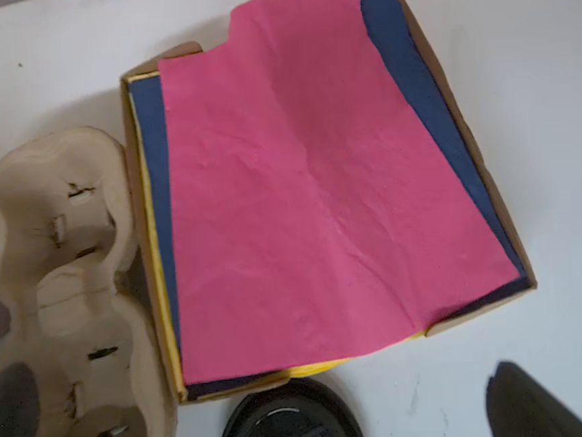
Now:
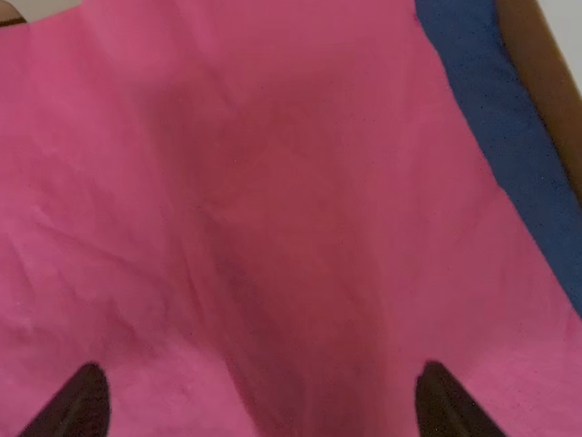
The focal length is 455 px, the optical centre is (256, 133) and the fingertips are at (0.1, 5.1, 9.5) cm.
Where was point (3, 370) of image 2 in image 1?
[196, 179]
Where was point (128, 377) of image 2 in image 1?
[244, 182]
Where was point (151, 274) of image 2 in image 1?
[254, 143]
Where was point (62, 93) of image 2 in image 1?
[219, 75]
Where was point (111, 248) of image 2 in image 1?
[238, 134]
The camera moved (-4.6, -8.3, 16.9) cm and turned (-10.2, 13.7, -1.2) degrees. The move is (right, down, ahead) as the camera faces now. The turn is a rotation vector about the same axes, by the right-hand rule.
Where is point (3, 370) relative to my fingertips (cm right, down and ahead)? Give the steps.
Same point in image 1: (196, 179)
Lens distortion: small
With the camera's turn undone = (196, 179) rotated by (10.2, -13.7, 1.2) degrees = (79, 95)
Shift in y = 95 − 370 = -275 px
Pixels from centre = 95 − 133 = -38 px
Depth = (focal length × move down − pixels from centre × move ahead) / shift = (455 × (-8.3) − (-38) × 16.9) / (-275) = (-3776.5 − (-642.2)) / (-275) = -3134.3 / (-275) = 11.4 cm
Right of the camera ≈ -6.4 cm
Down from the camera ≈ 5.5 cm
Offset = (right, down, depth) − fingertips = (-6.4, 5.5, 11.4) − (0.1, 5.1, 9.5) = (-6.5, 0.4, 1.9) cm
Is that point where the fingertips would close? no
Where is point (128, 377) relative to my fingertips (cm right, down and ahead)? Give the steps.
Same point in image 1: (244, 182)
Lens distortion: small
With the camera's turn undone = (244, 182) rotated by (10.2, -13.7, 1.2) degrees = (132, 99)
Shift in y = 99 − 377 = -278 px
Pixels from centre = 99 − 133 = -34 px
Depth = (focal length × move down − pixels from centre × move ahead) / shift = (455 × (-8.3) − (-34) × 16.9) / (-278) = (-3776.5 − (-574.6)) / (-278) = -3201.9 / (-278) = 11.5 cm
Right of the camera ≈ -3.3 cm
Down from the camera ≈ 5.8 cm
Offset = (right, down, depth) − fingertips = (-3.3, 5.8, 11.5) − (0.1, 5.1, 9.5) = (-3.4, 0.7, 2.0) cm
Is that point where the fingertips would close? maybe
